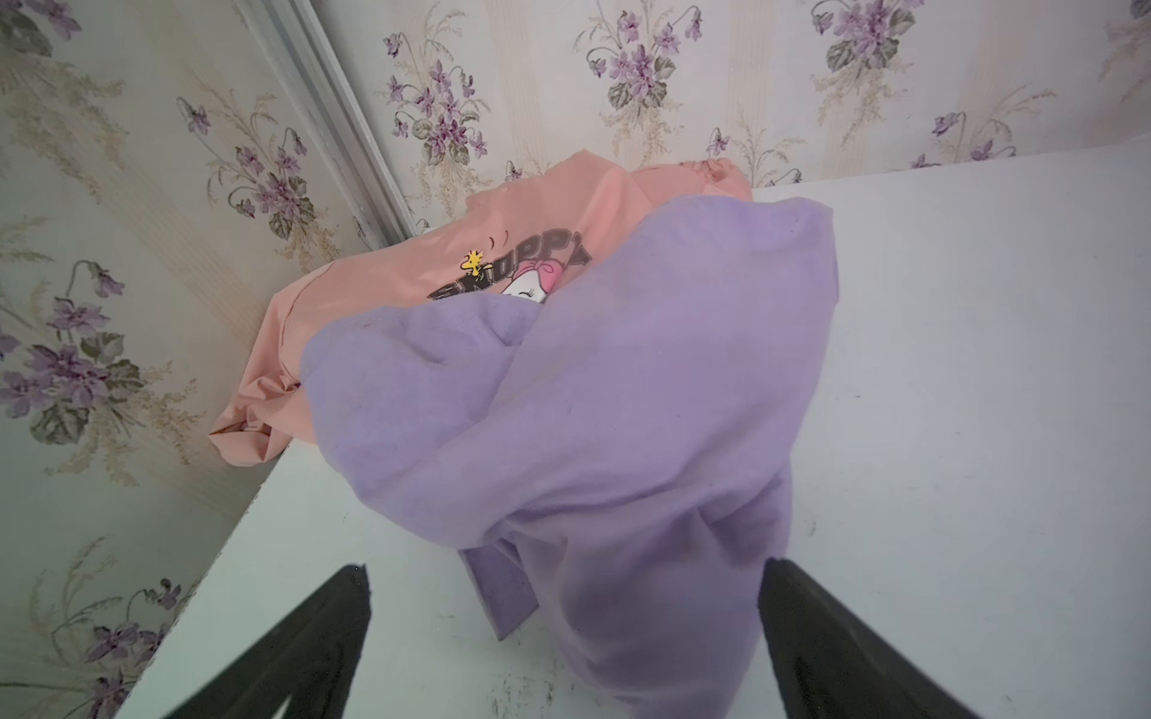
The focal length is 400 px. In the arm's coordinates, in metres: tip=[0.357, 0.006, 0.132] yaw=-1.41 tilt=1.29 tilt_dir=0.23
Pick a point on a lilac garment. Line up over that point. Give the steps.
Lilac garment: at (577, 430)
Where the gripper would land: (612, 669)
Gap right in the picture ≈ -0.003 m
Gap up in the picture ≈ 0.074 m
Picture right, in the arm's axes = (cos(yaw), sin(yaw)) = (cos(-1.41), sin(-1.41)) = (0.160, -0.987)
Picture up, in the arm's axes = (-sin(yaw), cos(yaw)) = (0.987, 0.160)
Move = gap right × picture right + gap up × picture up = -0.003 × (0.160, -0.987) + 0.074 × (0.987, 0.160) = (0.073, 0.015) m
Target = tip + move = (0.357, 0.006) + (0.073, 0.015) = (0.430, 0.021) m
Distance to move = √(0.073² + 0.015²) = 0.075 m
Lined up to begin with (within 0.02 m)? 0.075 ≥ 0.02, so no
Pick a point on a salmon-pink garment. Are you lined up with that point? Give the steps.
Salmon-pink garment: at (537, 228)
Where the gripper would land: (612, 669)
Gap right in the picture ≈ -0.037 m
Gap up in the picture ≈ 0.299 m
Picture right, in the arm's axes = (cos(yaw), sin(yaw)) = (cos(-1.41), sin(-1.41)) = (0.160, -0.987)
Picture up, in the arm's axes = (-sin(yaw), cos(yaw)) = (0.987, 0.160)
Move = gap right × picture right + gap up × picture up = -0.037 × (0.160, -0.987) + 0.299 × (0.987, 0.160) = (0.289, 0.084) m
Target = tip + move = (0.357, 0.006) + (0.289, 0.084) = (0.646, 0.090) m
Distance to move = √(0.289² + 0.084²) = 0.301 m
Lined up (within 0.02 m)? 0.301 ≥ 0.02, so no
